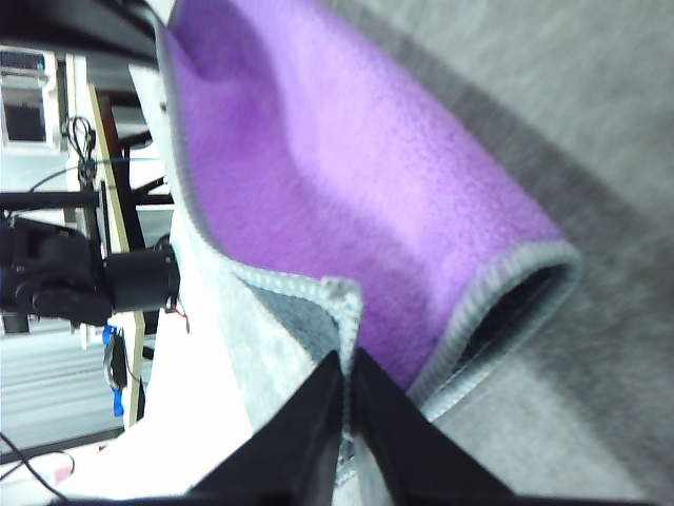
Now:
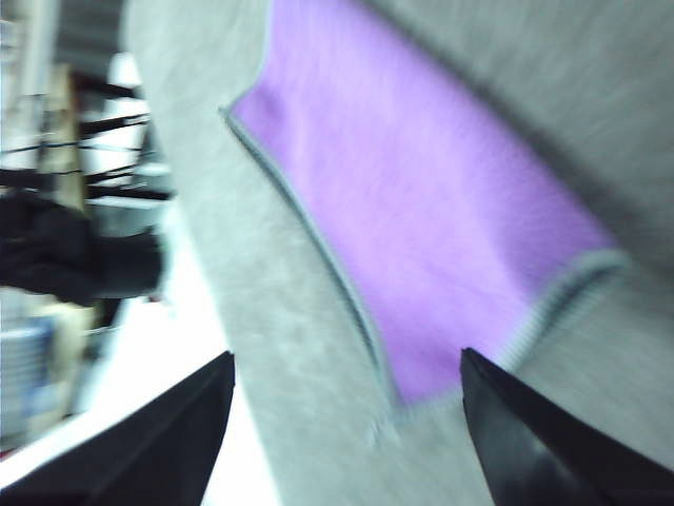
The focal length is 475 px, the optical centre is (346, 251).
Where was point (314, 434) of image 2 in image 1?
hidden
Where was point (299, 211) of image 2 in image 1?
hidden
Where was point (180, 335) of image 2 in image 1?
[193, 348]
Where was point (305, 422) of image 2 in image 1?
hidden
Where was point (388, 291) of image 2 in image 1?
hidden
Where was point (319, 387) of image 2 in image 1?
hidden
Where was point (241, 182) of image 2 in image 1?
hidden
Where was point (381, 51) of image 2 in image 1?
[303, 17]
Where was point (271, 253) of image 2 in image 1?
hidden
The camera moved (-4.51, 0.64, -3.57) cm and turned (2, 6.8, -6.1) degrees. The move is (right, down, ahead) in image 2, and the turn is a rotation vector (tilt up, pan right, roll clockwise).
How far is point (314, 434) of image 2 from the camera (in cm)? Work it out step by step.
Match in image 1: hidden, so can't triangulate
Depth ≈ 27.6 cm
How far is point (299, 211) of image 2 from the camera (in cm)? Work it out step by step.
Match in image 1: hidden, so can't triangulate
Depth ≈ 27.7 cm
